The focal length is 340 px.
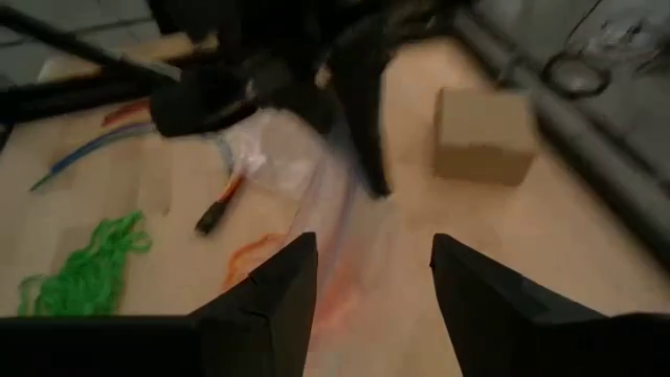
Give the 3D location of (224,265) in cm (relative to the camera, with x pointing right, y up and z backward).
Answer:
(-11.8, -7.8, -35.4)

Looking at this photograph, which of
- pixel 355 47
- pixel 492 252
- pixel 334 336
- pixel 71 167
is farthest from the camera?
pixel 71 167

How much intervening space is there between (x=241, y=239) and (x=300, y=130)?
0.570 feet

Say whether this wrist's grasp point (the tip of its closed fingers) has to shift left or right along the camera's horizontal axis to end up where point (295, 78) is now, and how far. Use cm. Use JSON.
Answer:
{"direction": "left", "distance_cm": 3.1}

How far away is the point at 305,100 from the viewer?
170mm

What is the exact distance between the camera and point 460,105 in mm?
410

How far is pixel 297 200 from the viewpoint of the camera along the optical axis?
1.311 feet

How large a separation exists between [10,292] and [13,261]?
1.60 inches

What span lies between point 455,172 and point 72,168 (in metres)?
0.497

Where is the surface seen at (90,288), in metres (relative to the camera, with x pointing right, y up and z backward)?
(-0.237, -0.094, -0.322)

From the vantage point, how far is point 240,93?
190 millimetres

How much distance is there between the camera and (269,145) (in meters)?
0.452

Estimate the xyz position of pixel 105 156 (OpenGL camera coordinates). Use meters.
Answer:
(-0.319, 0.046, -0.461)

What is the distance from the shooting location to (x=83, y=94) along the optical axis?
0.521 meters

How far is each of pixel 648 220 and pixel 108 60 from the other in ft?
2.322

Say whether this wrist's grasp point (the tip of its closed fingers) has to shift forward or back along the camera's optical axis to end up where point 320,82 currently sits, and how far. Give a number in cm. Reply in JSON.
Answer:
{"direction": "forward", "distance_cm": 6.5}

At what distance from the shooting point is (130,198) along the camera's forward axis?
0.415 m

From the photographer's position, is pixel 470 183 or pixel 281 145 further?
pixel 281 145

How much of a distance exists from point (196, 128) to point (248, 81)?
0.040 metres

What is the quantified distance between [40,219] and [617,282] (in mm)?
631

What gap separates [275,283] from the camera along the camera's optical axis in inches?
2.83

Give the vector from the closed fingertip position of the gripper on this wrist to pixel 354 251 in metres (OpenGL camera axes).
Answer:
(0.006, -0.046, -0.247)

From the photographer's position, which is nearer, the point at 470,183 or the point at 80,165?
the point at 470,183

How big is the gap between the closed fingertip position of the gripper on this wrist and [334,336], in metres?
0.227

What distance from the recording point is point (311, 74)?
0.541ft

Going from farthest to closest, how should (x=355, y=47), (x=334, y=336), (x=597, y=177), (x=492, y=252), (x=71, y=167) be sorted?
(x=71, y=167) → (x=597, y=177) → (x=492, y=252) → (x=334, y=336) → (x=355, y=47)
